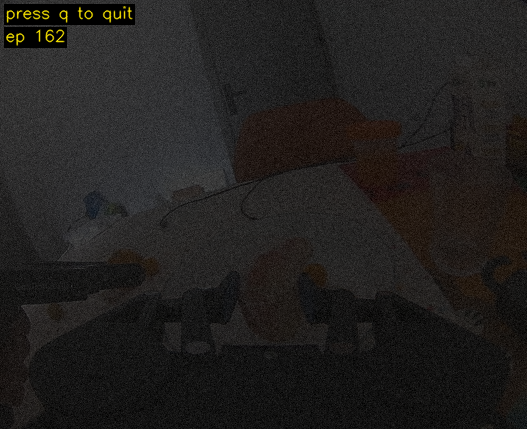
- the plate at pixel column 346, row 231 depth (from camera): 0.24 m
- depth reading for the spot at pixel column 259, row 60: 1.47 m
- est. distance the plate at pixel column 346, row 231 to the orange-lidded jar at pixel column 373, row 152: 0.20 m
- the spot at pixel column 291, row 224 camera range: 0.28 m
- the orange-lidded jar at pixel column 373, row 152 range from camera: 0.38 m
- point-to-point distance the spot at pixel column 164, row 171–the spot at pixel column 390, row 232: 1.81 m
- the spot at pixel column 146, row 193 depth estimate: 1.82 m
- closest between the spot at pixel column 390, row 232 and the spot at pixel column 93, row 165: the spot at pixel column 390, row 232
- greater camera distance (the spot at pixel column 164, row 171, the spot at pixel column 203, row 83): the spot at pixel column 164, row 171
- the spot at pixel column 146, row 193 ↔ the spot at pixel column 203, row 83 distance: 0.97 m
